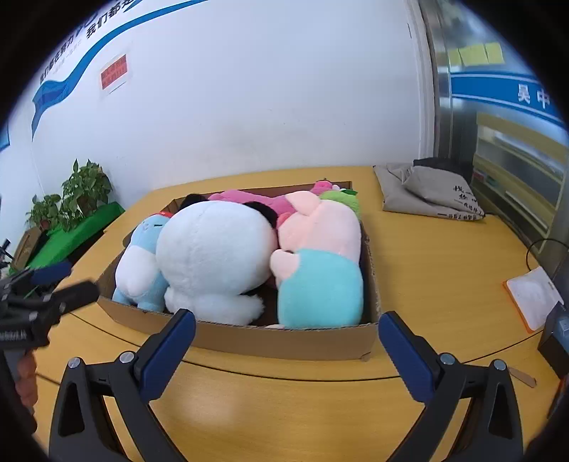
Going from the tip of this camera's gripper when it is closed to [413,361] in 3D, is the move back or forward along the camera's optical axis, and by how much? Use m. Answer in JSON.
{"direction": "back", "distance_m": 0.062}

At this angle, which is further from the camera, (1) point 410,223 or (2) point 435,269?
(1) point 410,223

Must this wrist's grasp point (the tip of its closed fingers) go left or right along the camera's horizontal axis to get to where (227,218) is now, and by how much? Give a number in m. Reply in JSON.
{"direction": "left", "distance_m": 0.071}

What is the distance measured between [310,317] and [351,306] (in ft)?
0.139

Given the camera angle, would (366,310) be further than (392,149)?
No

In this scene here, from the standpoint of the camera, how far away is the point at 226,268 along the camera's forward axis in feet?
0.774

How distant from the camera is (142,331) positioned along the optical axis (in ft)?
0.947

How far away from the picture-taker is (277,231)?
284mm

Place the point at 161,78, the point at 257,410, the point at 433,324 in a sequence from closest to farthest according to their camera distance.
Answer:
the point at 257,410, the point at 433,324, the point at 161,78

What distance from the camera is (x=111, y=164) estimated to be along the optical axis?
925 millimetres

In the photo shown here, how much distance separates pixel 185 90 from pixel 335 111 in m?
0.647

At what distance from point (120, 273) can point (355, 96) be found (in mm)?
899

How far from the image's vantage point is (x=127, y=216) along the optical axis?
77.0 centimetres

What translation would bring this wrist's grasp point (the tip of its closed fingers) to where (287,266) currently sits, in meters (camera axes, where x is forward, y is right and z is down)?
(0.101, 0.000, -0.015)

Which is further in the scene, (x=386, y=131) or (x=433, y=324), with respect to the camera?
(x=386, y=131)

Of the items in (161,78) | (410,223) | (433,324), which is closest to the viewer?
(433,324)

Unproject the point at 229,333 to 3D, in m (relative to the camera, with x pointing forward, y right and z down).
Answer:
(0.218, -0.061, 0.094)

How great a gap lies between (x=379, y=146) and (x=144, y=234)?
0.859m

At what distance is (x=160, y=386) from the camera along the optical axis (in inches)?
2.49

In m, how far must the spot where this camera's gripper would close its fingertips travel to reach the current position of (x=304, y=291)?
0.084

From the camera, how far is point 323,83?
2.135 ft

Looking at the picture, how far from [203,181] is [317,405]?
3.247ft

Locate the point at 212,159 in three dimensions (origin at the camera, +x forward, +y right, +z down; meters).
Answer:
(0.890, -0.330, -0.390)

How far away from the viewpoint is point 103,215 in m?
0.990

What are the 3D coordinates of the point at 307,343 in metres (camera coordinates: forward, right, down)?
(0.212, 0.022, 0.100)

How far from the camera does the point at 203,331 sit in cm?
22.6

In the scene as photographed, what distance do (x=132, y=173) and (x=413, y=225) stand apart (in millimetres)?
1315
